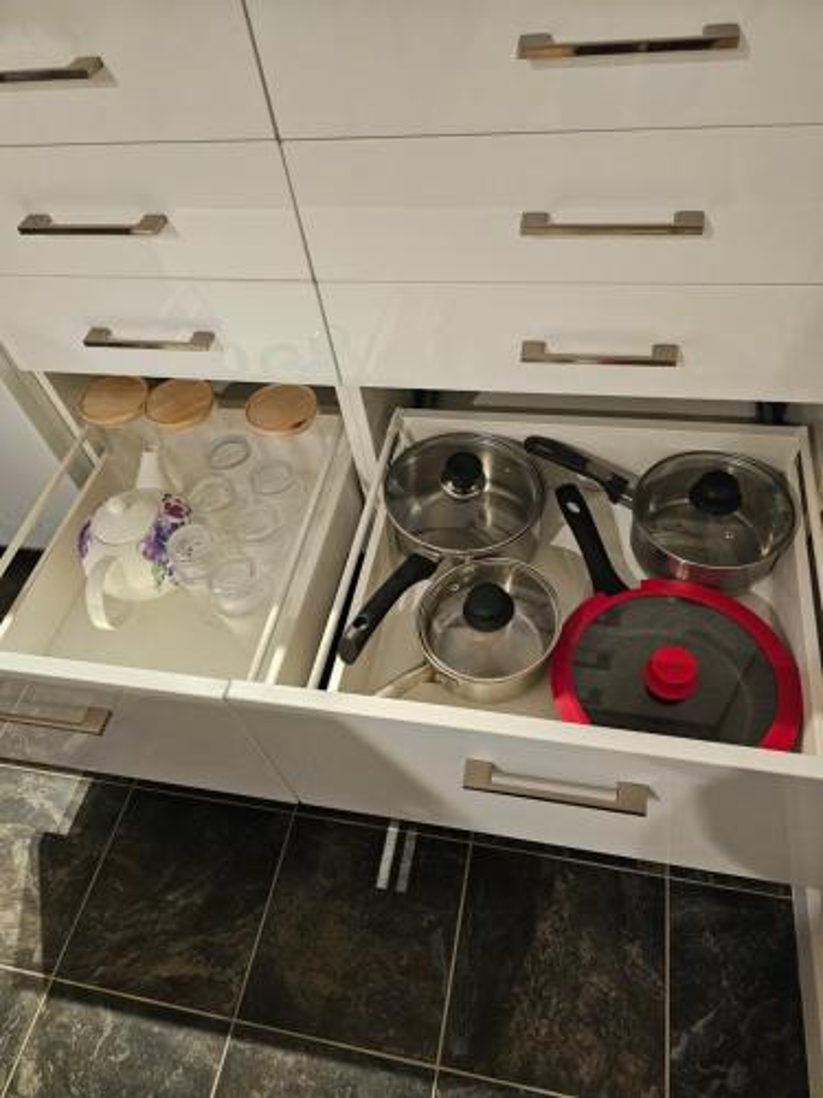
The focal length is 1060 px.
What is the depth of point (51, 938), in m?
1.48
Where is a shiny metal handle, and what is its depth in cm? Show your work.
Location: (628, 47)
Endpoints: (519, 51), (740, 38)
Apparent span = √((740 − 519)² + (51 − 38)²) = 221 px
Actual span ≈ 18.7 cm
Distance from the camera = focal length × actual span ÷ apparent span = 1060 × 18.7 ÷ 221 = 89.7 cm
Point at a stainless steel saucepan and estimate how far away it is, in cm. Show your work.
Location: (696, 512)
Endpoints: (525, 446), (791, 543)
Apparent span = √((791 − 525)² + (543 − 446)²) = 283 px
Actual span ≈ 34.4 cm
Distance from the camera = focal length × actual span ÷ apparent span = 1060 × 34.4 ÷ 283 = 128.8 cm
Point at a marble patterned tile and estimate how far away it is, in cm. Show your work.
Location: (358, 943)
Endpoints: (341, 1039), (376, 828)
Apparent span = √((376 − 341)² + (1039 − 828)²) = 214 px
Actual span ≈ 28.7 cm
Distance from the camera = focal length × actual span ÷ apparent span = 1060 × 28.7 ÷ 214 = 142.2 cm
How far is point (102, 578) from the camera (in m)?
1.32
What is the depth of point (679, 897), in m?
1.42
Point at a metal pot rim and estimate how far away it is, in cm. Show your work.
Location: (731, 462)
Endpoints: (633, 501), (797, 519)
Apparent span = √((797 − 633)² + (519 − 501)²) = 165 px
Actual span ≈ 19.9 cm
Distance from the camera = focal length × actual span ÷ apparent span = 1060 × 19.9 ÷ 165 = 127.8 cm
